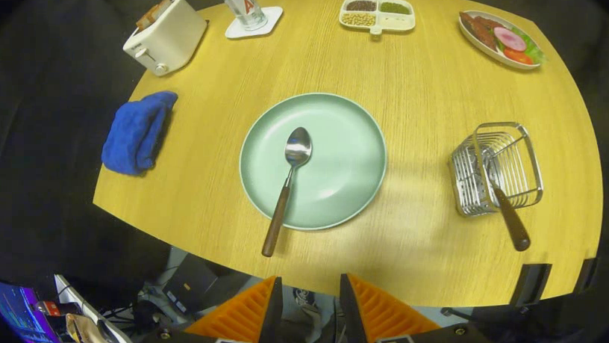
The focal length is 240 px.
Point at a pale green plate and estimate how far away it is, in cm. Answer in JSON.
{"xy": [343, 163], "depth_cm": 33.5}
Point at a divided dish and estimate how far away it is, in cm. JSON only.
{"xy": [378, 14], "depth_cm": 38.4}
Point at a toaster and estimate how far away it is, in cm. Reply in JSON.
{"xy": [166, 36], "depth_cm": 39.5}
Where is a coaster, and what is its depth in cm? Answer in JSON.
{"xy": [273, 17], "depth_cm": 47.0}
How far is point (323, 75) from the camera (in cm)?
38.8
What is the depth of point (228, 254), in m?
0.35
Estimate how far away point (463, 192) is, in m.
0.26
